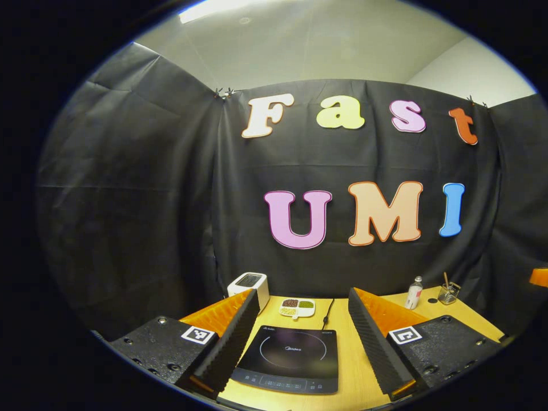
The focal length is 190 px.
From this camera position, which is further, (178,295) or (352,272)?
(352,272)

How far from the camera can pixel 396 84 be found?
0.628 m

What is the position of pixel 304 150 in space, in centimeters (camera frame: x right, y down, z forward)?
(13.0, -27.8, 77.4)

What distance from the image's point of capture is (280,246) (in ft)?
2.662

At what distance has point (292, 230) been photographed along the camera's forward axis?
79.5 cm

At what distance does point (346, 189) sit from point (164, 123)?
2.773 feet

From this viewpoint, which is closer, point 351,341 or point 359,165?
point 351,341

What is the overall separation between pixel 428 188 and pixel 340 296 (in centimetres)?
73.1

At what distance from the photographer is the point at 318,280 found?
0.765m

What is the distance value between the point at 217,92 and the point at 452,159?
1402 millimetres

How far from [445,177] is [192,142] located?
4.057 feet

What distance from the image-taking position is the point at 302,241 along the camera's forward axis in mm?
779

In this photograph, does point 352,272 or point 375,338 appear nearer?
point 375,338

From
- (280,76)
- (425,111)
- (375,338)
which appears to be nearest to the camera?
(375,338)

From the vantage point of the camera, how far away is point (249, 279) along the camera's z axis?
29.31 inches

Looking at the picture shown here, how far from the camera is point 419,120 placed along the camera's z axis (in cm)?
60.3

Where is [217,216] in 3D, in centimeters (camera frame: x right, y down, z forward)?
(-29.0, 6.2, 90.3)

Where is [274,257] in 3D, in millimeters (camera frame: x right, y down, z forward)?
(-2, 276, 822)

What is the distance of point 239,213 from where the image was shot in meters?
0.870

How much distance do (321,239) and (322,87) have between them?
88.5 centimetres

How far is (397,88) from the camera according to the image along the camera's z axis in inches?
24.76

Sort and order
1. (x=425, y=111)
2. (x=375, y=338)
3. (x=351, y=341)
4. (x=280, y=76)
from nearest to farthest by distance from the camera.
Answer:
(x=375, y=338) < (x=351, y=341) < (x=425, y=111) < (x=280, y=76)

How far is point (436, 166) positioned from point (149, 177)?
1.227 meters
